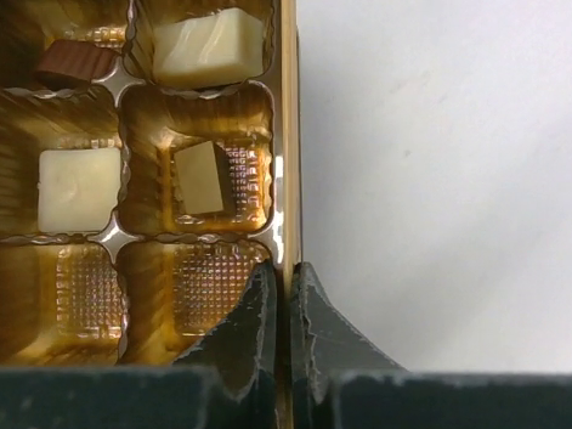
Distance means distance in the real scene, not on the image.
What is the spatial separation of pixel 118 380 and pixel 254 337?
5.8cm

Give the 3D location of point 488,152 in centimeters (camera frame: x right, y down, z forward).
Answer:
(10.0, -3.0, 25.6)

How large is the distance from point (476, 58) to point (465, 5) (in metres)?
0.03

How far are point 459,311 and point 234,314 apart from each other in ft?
0.57

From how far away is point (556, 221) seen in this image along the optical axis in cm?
26.0

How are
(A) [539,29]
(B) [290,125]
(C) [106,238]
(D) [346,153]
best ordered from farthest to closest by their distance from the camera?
(A) [539,29]
(D) [346,153]
(C) [106,238]
(B) [290,125]

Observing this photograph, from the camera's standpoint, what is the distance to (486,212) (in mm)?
254

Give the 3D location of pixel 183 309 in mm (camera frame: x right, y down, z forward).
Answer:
(-36, 34, 186)

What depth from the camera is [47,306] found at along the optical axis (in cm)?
18.9

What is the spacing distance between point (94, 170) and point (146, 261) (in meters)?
0.04

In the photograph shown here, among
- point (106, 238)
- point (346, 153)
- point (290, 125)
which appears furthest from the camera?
point (346, 153)

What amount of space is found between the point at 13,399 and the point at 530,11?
29.5 centimetres

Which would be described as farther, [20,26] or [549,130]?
[549,130]

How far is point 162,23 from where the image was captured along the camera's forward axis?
0.17 meters

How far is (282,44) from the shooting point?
14.2 centimetres

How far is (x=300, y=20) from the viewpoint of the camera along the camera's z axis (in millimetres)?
244

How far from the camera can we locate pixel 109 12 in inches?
6.90

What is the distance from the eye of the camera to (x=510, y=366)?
25.2 centimetres

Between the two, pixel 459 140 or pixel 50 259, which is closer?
pixel 50 259

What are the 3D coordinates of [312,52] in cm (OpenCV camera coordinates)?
(1.2, -7.5, 24.4)

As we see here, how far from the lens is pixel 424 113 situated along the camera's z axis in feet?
0.82

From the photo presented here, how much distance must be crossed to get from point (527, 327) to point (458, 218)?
6.4cm
